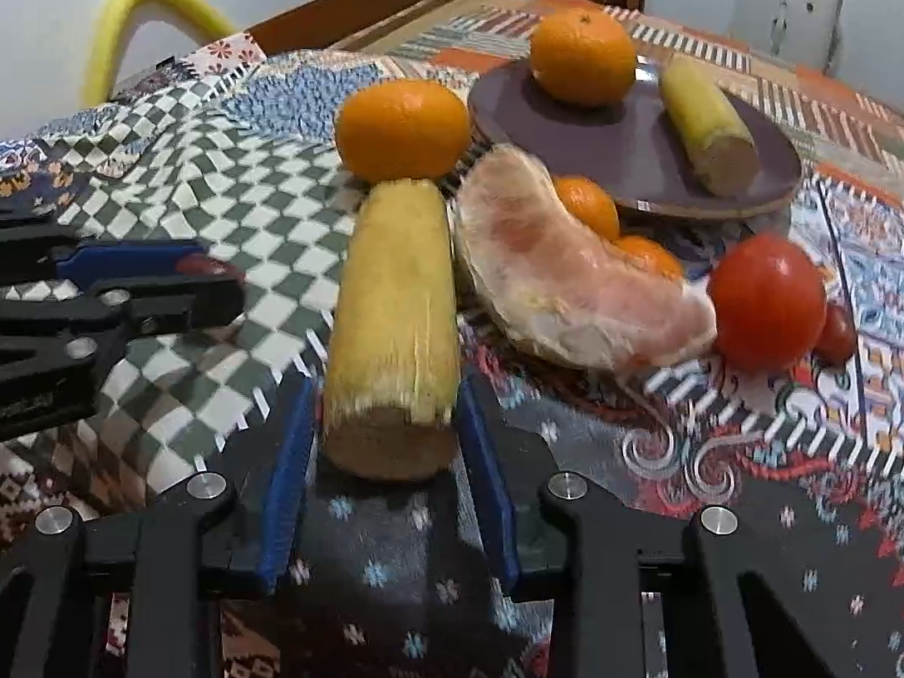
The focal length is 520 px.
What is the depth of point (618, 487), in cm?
12.6
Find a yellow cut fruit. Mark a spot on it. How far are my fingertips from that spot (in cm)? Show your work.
Where the fingertips would meet: at (384, 407), depth ~ 12.9 cm
Yellow cut fruit: at (393, 368), depth ~ 12.4 cm
Forward = object depth - fingertip depth = 12.4 - 12.9 = -0.5 cm
Right of the fingertips ~ 0.2 cm
Down from the fingertips ~ -1.2 cm
Distance = sqrt(forward**2 + right**2 + down**2) = sqrt((-0.5)**2 + 0.2**2 + (-1.2)**2) = 1.3 cm
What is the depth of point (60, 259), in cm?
14.8
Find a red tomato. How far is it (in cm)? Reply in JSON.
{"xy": [767, 289], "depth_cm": 13.2}
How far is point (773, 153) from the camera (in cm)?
21.8
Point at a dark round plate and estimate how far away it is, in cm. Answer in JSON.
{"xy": [628, 147], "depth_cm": 25.0}
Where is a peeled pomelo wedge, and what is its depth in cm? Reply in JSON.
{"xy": [559, 289], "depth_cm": 15.3}
